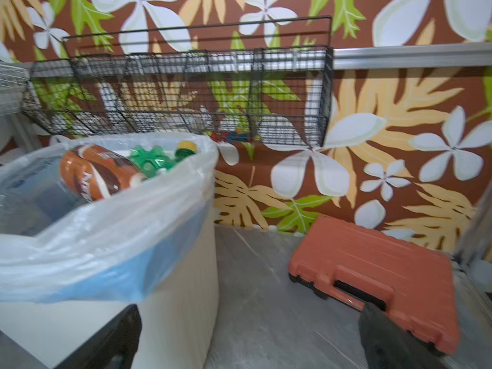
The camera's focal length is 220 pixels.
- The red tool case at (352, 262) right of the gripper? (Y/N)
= Y
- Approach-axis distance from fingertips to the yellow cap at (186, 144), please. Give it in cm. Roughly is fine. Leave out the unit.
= 25
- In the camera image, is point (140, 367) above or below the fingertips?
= below
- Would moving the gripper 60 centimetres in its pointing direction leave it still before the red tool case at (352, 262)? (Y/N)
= N
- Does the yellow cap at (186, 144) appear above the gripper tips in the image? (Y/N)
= Y
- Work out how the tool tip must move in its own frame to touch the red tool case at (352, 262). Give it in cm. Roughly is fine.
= right: 21 / down: 22 / forward: 26
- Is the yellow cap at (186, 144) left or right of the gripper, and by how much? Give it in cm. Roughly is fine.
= left: 9
